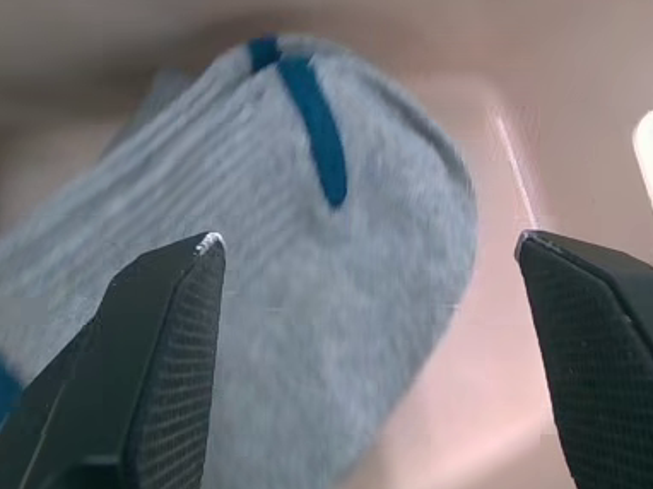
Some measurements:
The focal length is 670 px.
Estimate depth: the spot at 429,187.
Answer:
17.4 centimetres.
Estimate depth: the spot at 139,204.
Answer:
15.2 centimetres.
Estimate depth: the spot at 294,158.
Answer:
16.3 centimetres.
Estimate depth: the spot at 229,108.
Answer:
15.9 centimetres.
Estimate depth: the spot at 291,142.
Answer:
16.3 centimetres.
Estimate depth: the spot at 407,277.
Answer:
17.5 centimetres.
